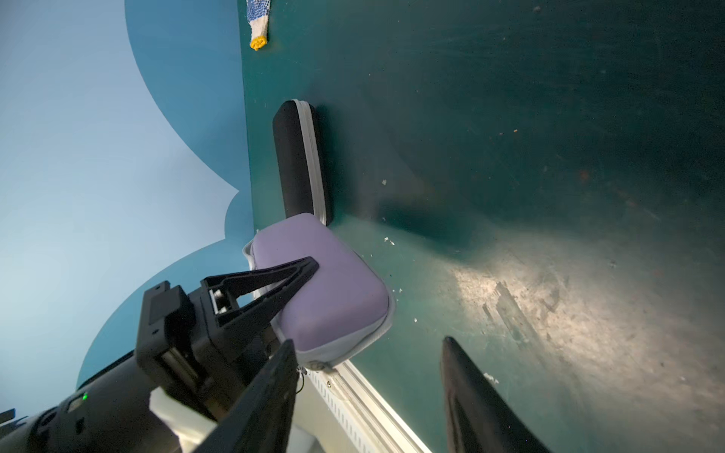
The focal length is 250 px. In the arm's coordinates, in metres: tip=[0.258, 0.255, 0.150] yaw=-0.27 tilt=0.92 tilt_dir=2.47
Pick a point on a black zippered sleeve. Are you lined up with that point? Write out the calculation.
Black zippered sleeve: pixel (298, 165)
Spot straight below the gripper: (513, 271)
Offset right in the picture ~ -0.260 m
Offset up in the picture ~ 0.076 m
Picture right, in the arm's axes = (cos(yaw), sin(yaw)) = (cos(-0.27), sin(-0.27)) = (0.964, -0.267)
Picture up, in the arm's axes = (-sin(yaw), cos(yaw)) = (0.267, 0.964)
Move = offset right * picture right + offset up * picture up = -0.260 * (0.964, -0.267) + 0.076 * (0.267, 0.964) = (-0.230, 0.143) m
Target = tip + move = (0.258, 0.255) + (-0.230, 0.143) = (0.028, 0.398) m
Length of the move = sqrt((-0.230)**2 + 0.143**2) = 0.271 m
Lined up (within 0.02 m)? 0.271 >= 0.02, so no
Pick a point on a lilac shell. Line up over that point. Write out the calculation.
Lilac shell: pixel (337, 298)
Spot straight below the gripper: (513, 271)
Offset right in the picture ~ -0.069 m
Offset up in the picture ~ -0.013 m
Picture right, in the arm's axes = (cos(yaw), sin(yaw)) = (cos(-0.27), sin(-0.27)) = (0.964, -0.267)
Picture up, in the arm's axes = (-sin(yaw), cos(yaw)) = (0.267, 0.964)
Move = offset right * picture right + offset up * picture up = -0.069 * (0.964, -0.267) + (-0.013) * (0.267, 0.964) = (-0.070, 0.006) m
Target = tip + move = (0.258, 0.255) + (-0.070, 0.006) = (0.188, 0.261) m
Length of the move = sqrt((-0.070)**2 + 0.006**2) = 0.070 m
Lined up before the move (within 0.02 m)? 0.070 >= 0.02, so no
